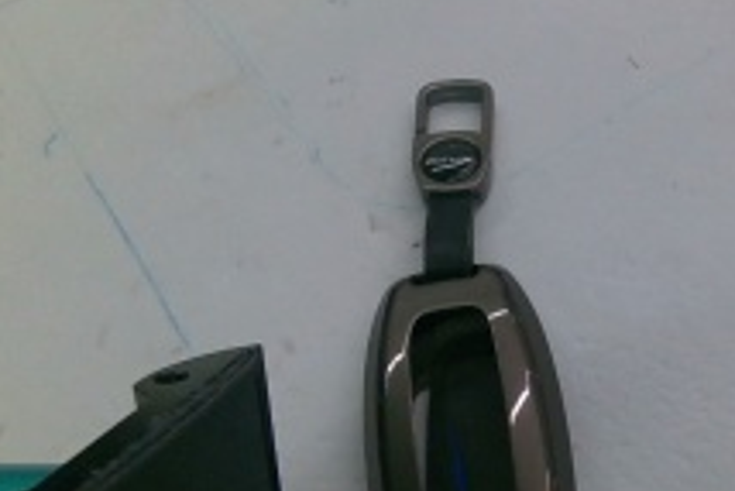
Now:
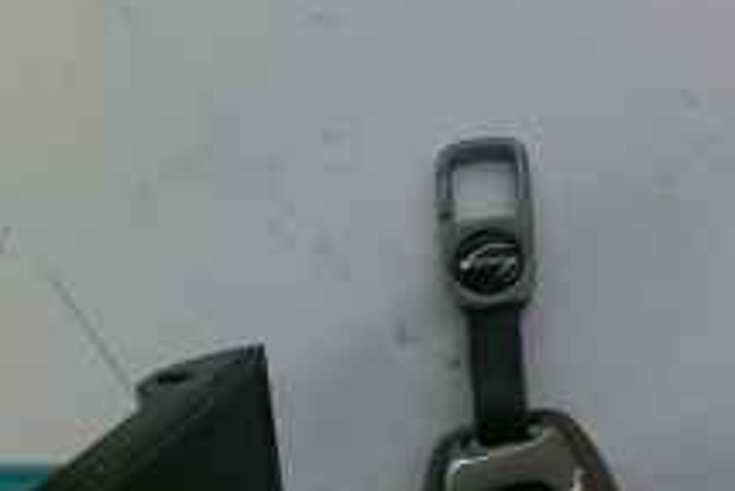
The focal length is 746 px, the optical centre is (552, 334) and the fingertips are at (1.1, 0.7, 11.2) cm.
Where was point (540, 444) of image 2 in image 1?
[477, 280]
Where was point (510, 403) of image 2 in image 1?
[455, 256]
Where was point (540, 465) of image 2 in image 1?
[474, 295]
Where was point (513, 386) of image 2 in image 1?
[460, 247]
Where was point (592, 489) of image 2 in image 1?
[518, 323]
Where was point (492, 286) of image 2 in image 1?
[452, 178]
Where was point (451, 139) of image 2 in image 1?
[432, 78]
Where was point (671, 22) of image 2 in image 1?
[621, 11]
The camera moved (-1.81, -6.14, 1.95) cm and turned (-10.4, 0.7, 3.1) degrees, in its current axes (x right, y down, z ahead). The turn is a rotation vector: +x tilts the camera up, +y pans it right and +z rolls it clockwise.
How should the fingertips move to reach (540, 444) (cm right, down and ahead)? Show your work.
Same point in image 1: (477, 280)
Lens distortion: small
Without the rotation = (477, 280) rotated by (10.4, -0.7, -3.1) degrees = (459, 145)
Shift in y = 145 − 444 = -299 px
Pixels from centre = 145 − 334 = -189 px
Depth = (focal length × move down − pixels from centre × move ahead) / shift = (746 × (-6.14) − (-189) × 1.95) / (-299) = (-4580.44 − (-368.55)) / (-299) = -4211.89 / (-299) = 14.1 cm
Right of the camera = (x − centre x) × depth / focal length = (540 − 552) × 14.1 / 746 = -0.2 cm
Down from the camera = (y − centre y) × depth / focal length = (444 − 334) × 14.1 / 746 = 2.1 cm
Offset = (right, down, depth) − fingertips = (-0.2, 2.1, 14.1) − (1.1, 0.7, 11.2) = (-1.3, 1.4, 2.9) cm
Between the fingers? no
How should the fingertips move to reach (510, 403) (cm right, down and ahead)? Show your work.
Same point in image 1: (455, 256)
Lens distortion: small
Without the rotation = (455, 256) rotated by (10.4, -0.7, -3.1) degrees = (434, 121)
Shift in y = 121 − 403 = -282 px
Pixels from centre = 121 − 334 = -213 px
Depth = (focal length × move down − pixels from centre × move ahead) / shift = (746 × (-6.14) − (-213) × 1.95) / (-282) = (-4580.44 − (-415.35)) / (-282) = -4165.09 / (-282) = 14.8 cm
Right of the camera = (x − centre x) × depth / focal length = (510 − 552) × 14.8 / 746 = -0.8 cm
Down from the camera = (y − centre y) × depth / focal length = (403 − 334) × 14.8 / 746 = 1.4 cm
Offset = (right, down, depth) − fingertips = (-0.8, 1.4, 14.8) − (1.1, 0.7, 11.2) = (-1.9, 0.7, 3.6) cm
Between the fingers? no
